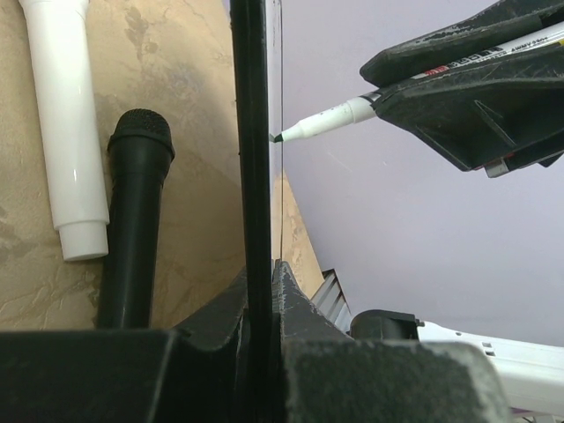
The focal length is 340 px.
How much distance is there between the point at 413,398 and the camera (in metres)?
0.030

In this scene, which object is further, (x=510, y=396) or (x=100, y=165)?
(x=510, y=396)

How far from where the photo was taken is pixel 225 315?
0.083m

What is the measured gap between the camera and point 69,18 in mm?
234

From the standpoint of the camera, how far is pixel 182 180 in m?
0.350

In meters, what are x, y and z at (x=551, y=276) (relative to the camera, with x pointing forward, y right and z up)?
(0.555, 0.431, -0.101)

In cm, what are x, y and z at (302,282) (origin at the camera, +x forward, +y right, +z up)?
(54.5, 2.4, -10.8)

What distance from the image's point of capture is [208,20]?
0.540 metres

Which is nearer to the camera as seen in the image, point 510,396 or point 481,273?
point 510,396

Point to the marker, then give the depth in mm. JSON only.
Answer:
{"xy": [339, 114], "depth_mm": 132}

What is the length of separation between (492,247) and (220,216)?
46.5 cm

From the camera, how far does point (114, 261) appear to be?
22.5 cm

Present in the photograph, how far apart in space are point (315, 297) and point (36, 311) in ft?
1.393

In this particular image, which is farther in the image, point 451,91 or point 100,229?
point 100,229

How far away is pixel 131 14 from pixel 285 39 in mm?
339

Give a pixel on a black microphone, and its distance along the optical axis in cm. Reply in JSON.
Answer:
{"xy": [135, 220], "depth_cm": 23.9}

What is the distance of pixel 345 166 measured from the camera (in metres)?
0.640

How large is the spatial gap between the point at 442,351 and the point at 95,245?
22.5 centimetres

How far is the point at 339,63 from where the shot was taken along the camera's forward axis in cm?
61.3
